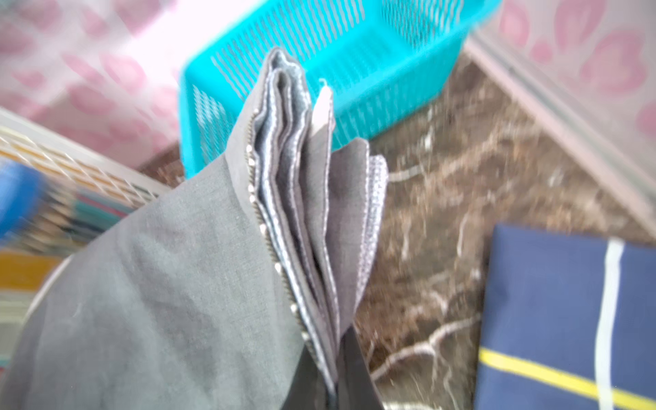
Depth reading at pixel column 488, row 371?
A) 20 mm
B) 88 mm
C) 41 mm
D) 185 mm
D)
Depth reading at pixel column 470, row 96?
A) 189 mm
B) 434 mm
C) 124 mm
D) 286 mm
D)
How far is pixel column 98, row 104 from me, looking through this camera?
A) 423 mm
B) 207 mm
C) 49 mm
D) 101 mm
A)
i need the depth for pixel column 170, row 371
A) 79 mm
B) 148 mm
B)
